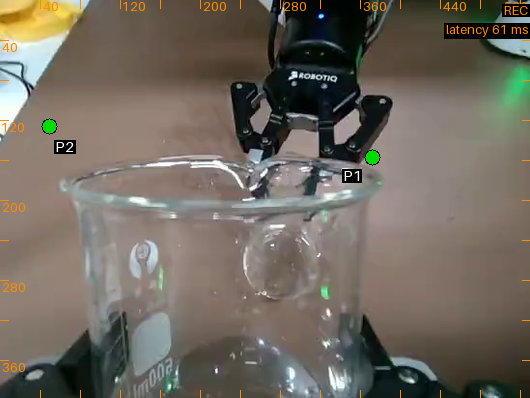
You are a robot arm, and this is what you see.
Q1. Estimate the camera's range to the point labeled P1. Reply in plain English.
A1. That's 56.9 cm.

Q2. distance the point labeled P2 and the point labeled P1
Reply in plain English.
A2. Looks like 52.7 cm.

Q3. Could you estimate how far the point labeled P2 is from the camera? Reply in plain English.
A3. Estimated at 61.2 cm.

